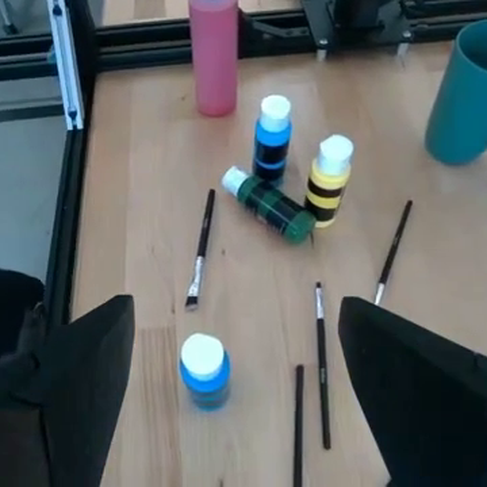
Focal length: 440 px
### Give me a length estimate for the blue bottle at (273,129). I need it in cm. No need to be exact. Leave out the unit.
9

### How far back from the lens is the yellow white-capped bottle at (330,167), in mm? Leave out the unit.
369

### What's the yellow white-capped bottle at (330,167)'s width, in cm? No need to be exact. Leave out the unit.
3

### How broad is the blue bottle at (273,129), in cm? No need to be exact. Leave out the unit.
3

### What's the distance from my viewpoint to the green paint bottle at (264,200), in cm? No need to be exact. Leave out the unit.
42

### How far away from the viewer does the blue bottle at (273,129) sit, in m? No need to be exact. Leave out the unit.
0.40

